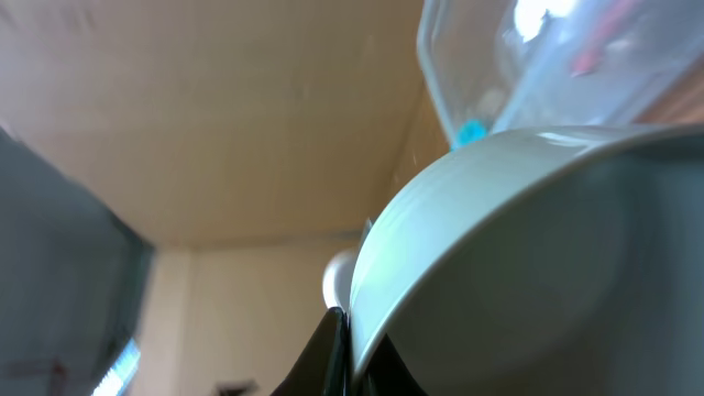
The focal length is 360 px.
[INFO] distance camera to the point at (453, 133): 12.7 inches
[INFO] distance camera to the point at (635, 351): 4.8 inches
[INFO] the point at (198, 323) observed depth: 42.6 inches
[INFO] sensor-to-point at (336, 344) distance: 2.8 inches
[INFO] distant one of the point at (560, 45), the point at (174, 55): The point at (174, 55)
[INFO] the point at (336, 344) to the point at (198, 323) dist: 45.9 inches
